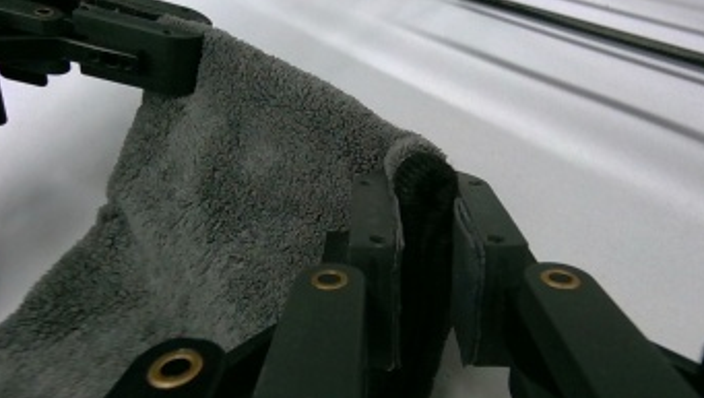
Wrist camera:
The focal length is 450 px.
Which is closer: the spot at (554,184), the spot at (116,267)? Use a full sentence.

Comparing the spot at (554,184) with the spot at (116,267), the nearer to the camera is the spot at (554,184).

distance from camera to the spot at (655,182)? Use a full sentence.

In this image, the depth of the spot at (655,182) is roughly 12.9 centimetres.

how far is it the spot at (502,77) to the spot at (554,184)
Use a full sentence.

The vector from the spot at (502,77) to the spot at (554,184) has a length of 5.0 centimetres.

